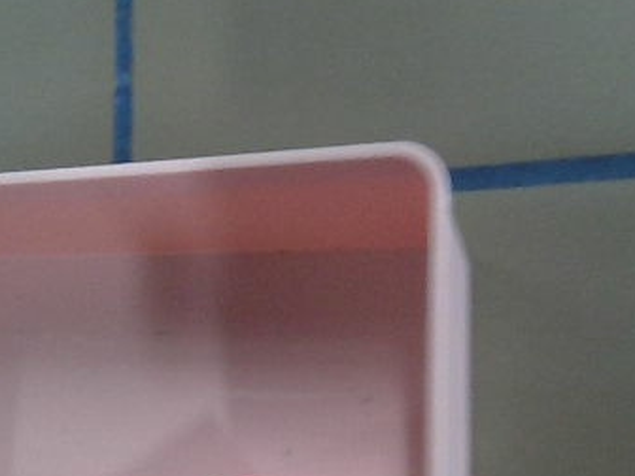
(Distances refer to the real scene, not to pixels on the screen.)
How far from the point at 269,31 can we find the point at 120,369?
0.536ft

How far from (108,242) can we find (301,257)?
3.30 inches

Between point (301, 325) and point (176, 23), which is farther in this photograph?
point (176, 23)

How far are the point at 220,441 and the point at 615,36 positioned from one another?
222mm

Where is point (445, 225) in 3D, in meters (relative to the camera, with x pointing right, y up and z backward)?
(0.036, 0.003, -0.250)

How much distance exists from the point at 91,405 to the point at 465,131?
0.653ft

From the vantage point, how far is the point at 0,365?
40.0cm

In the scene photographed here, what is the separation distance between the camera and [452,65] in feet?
1.20

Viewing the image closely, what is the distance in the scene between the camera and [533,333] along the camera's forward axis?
0.33 m

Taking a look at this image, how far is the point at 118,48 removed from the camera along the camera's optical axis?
1.372 ft

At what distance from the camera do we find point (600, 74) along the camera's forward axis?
0.35m

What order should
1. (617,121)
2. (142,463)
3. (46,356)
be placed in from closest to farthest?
(617,121) → (142,463) → (46,356)

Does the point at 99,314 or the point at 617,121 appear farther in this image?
the point at 99,314

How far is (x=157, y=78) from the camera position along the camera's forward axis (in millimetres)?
408

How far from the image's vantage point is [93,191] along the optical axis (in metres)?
0.30

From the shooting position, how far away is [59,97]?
1.389 feet

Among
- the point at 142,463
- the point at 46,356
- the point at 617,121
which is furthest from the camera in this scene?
the point at 46,356

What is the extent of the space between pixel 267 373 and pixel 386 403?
2.04 inches

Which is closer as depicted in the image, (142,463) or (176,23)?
(142,463)

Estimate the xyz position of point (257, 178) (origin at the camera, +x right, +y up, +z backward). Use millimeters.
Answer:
(-19, 19, -278)

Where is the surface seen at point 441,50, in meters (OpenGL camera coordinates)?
(0.050, 0.076, -0.368)

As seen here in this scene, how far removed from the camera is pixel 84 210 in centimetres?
32.4

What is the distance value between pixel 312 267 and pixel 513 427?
10.2 cm
